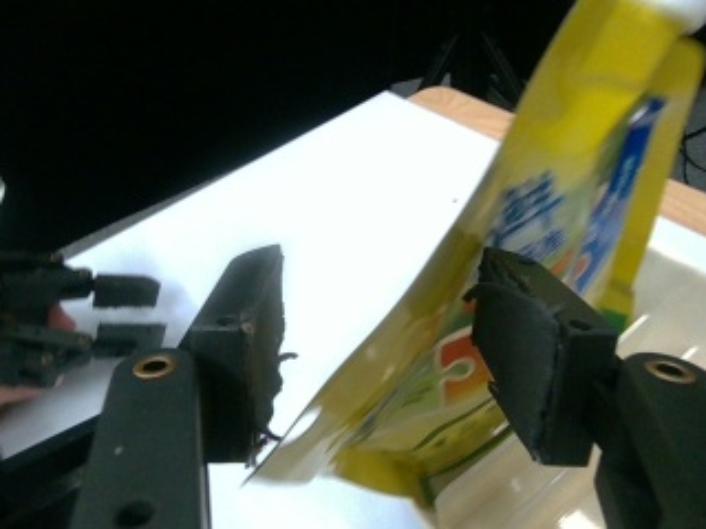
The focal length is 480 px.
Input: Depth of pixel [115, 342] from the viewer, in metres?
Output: 0.268
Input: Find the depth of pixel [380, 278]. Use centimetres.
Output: 34.1
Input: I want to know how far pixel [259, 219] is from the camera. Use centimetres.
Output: 40.5
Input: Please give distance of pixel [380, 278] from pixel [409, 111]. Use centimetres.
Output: 22.4
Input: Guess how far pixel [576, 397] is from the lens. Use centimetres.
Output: 7.5
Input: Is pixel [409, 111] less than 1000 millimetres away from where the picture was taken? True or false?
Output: true
